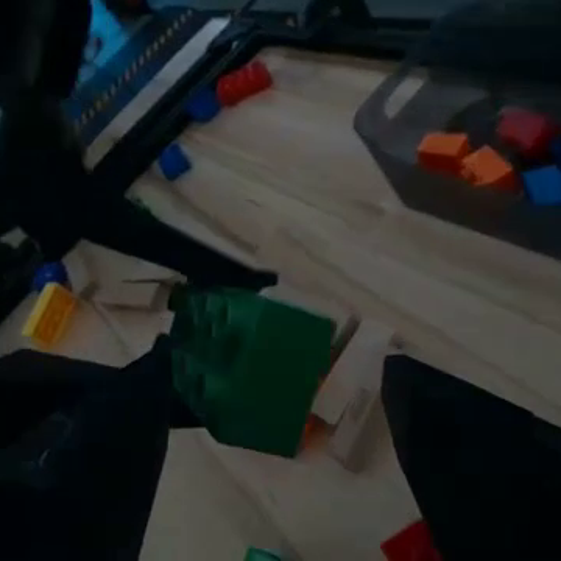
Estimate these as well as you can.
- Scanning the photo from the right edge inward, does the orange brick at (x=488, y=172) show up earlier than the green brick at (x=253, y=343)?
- Yes
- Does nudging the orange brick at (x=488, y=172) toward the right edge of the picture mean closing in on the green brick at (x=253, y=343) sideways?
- No
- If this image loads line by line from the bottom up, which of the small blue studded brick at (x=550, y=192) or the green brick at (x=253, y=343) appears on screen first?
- The green brick
